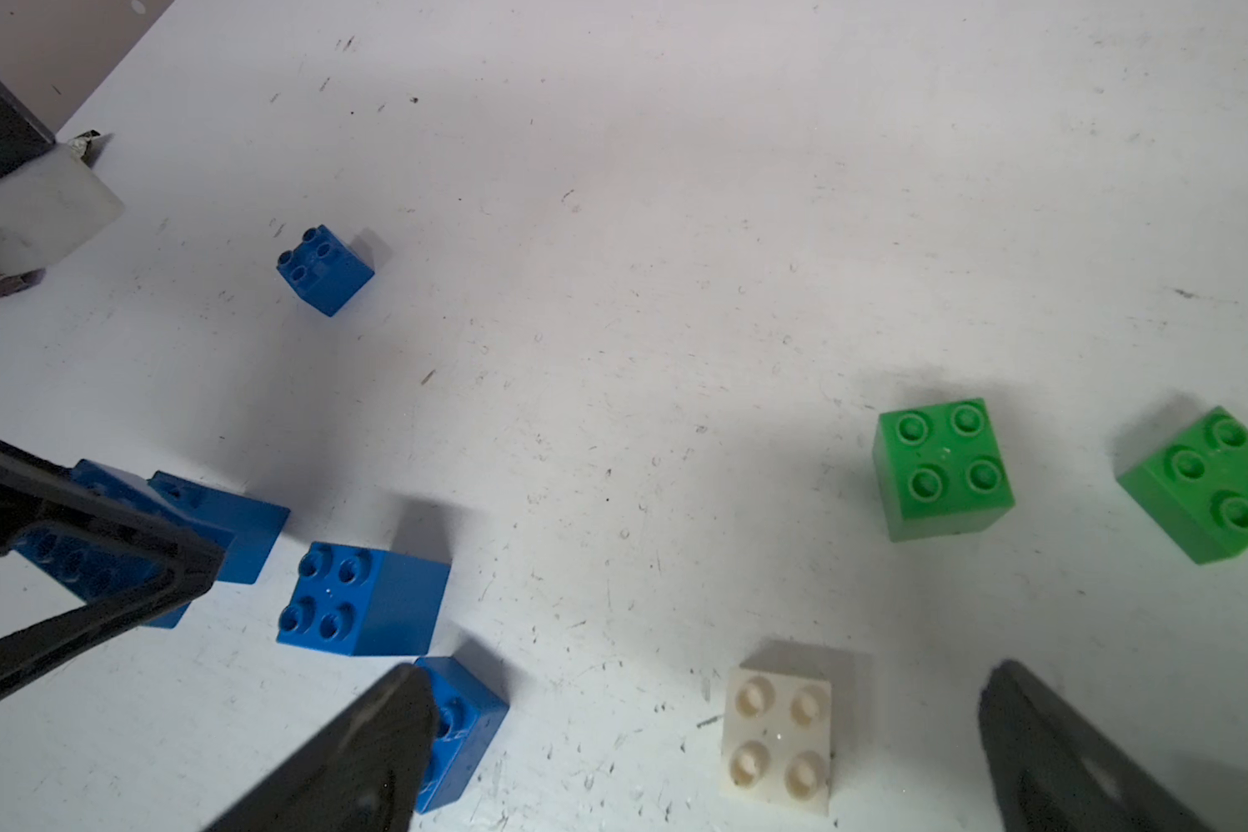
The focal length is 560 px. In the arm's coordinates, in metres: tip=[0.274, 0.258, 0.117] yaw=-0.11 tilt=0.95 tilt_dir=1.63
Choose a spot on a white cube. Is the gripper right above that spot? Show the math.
White cube: pixel (782, 736)
Where the gripper would land: (774, 686)
Offset right in the picture ≈ 0.001 m
Offset up in the picture ≈ -0.012 m
Picture right, in the arm's axes = (cos(yaw), sin(yaw)) = (cos(-0.11), sin(-0.11)) = (0.994, -0.110)
Picture up, in the arm's axes = (-sin(yaw), cos(yaw)) = (0.110, 0.994)
Move = offset right × picture right + offset up × picture up = 0.001 × (0.994, -0.110) + (-0.012) × (0.110, 0.994) = (0.000, -0.012) m
New position = tip + move = (0.274, 0.258) + (0.000, -0.012) = (0.274, 0.246) m
Length of the move = √(0.000² + (-0.012)²) = 0.012 m
Lined up (within 0.02 m)? 0.012 < 0.02, so yes
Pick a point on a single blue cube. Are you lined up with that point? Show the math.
Single blue cube: pixel (326, 269)
Where the gripper would land: (774, 686)
Offset right in the picture ≈ -0.218 m
Offset up in the picture ≈ 0.172 m
Picture right, in the arm's axes = (cos(yaw), sin(yaw)) = (cos(-0.11), sin(-0.11)) = (0.994, -0.110)
Picture up, in the arm's axes = (-sin(yaw), cos(yaw)) = (0.110, 0.994)
Move = offset right × picture right + offset up × picture up = -0.218 × (0.994, -0.110) + 0.172 × (0.110, 0.994) = (-0.198, 0.195) m
New position = tip + move = (0.274, 0.258) + (-0.198, 0.195) = (0.076, 0.453) m
Length of the move = √((-0.198)² + 0.195²) = 0.278 m
Lined up (within 0.02 m)? 0.278 ≥ 0.02, so no
